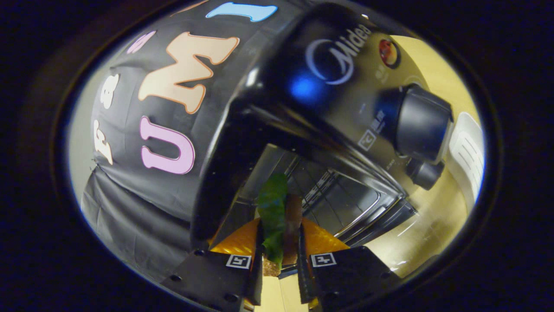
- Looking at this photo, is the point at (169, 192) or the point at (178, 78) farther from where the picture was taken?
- the point at (169, 192)
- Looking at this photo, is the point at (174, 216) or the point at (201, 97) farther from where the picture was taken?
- the point at (174, 216)
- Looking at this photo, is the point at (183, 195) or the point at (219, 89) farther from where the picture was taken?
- the point at (183, 195)
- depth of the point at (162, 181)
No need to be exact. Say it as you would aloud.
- fifty-four centimetres
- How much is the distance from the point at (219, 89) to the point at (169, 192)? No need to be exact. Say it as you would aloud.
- sixty-three centimetres
